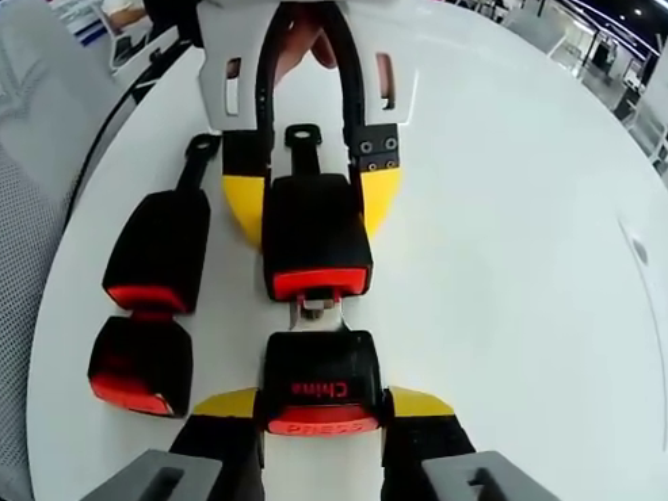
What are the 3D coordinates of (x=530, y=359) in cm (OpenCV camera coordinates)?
(12.6, 6.5, 14.0)

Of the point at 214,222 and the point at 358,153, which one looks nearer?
the point at 358,153

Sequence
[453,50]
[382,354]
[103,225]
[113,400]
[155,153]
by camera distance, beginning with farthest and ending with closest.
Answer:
[453,50] > [155,153] > [103,225] > [382,354] > [113,400]

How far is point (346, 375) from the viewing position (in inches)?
4.22

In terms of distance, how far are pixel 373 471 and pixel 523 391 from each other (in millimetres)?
101

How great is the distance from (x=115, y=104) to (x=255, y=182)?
0.28m

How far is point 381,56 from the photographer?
106 mm

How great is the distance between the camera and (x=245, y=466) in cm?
5.6

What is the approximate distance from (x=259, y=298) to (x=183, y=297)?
1.61 inches

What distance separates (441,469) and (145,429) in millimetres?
136

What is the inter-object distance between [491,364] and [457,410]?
0.114 feet

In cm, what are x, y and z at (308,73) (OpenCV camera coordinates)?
(-2.6, -21.4, 29.9)

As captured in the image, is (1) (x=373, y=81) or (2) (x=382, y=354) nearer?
(1) (x=373, y=81)

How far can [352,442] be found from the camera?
4.42 inches

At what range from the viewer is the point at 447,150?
23.6 cm

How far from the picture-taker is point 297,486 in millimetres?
98

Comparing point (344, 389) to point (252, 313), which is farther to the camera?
point (252, 313)

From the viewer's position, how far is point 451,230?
0.19m

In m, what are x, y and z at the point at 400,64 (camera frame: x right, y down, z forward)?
(0.031, -0.084, 0.107)

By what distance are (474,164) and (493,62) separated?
1.133 feet

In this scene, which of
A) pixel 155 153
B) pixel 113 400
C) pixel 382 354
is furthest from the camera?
pixel 155 153

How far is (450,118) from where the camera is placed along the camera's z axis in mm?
266

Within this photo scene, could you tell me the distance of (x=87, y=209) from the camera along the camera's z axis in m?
0.17
